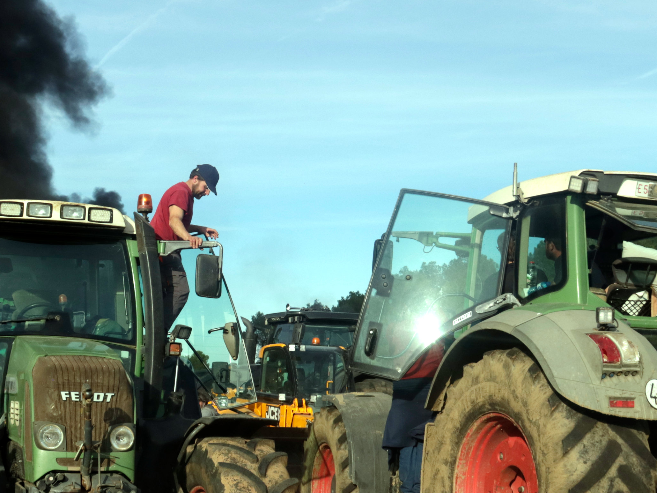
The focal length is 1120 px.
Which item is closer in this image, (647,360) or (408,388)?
(647,360)

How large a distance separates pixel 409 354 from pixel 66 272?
2448 mm

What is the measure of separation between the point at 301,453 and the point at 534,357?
5564mm

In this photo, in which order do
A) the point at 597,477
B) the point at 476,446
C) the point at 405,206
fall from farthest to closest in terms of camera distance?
1. the point at 405,206
2. the point at 476,446
3. the point at 597,477

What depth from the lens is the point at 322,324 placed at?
17.3 m

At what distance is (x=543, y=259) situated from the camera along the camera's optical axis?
6.97 meters

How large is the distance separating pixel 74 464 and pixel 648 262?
359cm

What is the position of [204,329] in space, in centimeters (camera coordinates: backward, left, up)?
(-1069, 120, -80)

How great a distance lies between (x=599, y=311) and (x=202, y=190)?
4843mm

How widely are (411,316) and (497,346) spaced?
1597mm

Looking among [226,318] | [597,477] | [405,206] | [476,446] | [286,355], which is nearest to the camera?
[597,477]

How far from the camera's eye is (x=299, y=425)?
1412 centimetres

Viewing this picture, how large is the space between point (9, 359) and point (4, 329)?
13.5 inches

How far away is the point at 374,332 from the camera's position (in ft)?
27.6

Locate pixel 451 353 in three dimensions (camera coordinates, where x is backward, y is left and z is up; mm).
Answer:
(-6652, -719, -634)

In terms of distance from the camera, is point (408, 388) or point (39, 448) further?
point (408, 388)

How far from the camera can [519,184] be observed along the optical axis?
7.23 meters

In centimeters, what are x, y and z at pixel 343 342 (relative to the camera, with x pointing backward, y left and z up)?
(-1738, -22, -149)

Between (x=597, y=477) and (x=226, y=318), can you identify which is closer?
(x=597, y=477)

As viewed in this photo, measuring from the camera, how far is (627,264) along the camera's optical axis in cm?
686

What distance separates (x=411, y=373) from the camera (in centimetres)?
745

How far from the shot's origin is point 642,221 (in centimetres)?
660

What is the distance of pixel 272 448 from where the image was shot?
607cm
